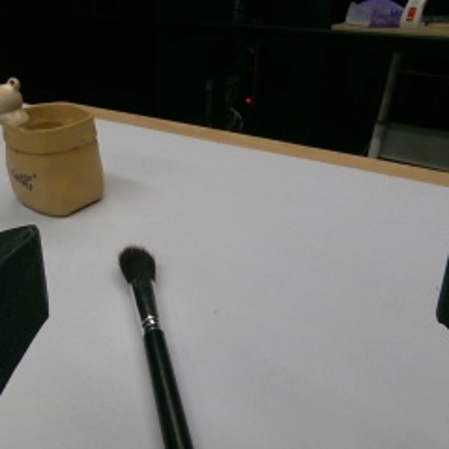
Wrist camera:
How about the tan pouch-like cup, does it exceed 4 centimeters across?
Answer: Yep
